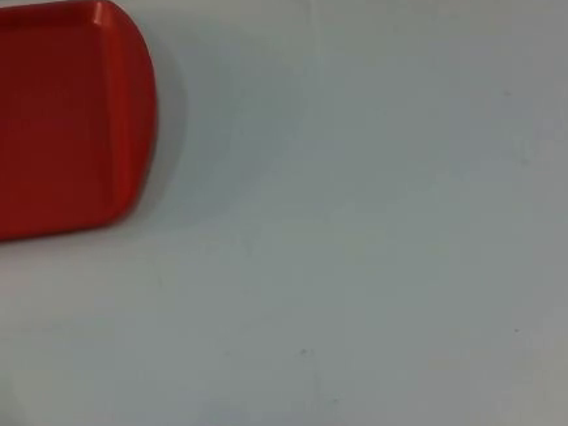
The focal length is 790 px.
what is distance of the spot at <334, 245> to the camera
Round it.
About 52 centimeters.
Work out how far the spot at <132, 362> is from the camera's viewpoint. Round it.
Close to 46 centimeters.
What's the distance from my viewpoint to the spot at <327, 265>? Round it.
50 centimeters.
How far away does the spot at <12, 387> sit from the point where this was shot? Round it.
Approximately 45 centimeters.
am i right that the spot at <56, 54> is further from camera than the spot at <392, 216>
Yep.
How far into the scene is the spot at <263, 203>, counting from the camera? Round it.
54 centimeters or so.
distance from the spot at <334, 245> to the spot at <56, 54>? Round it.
That's roughly 30 centimeters.
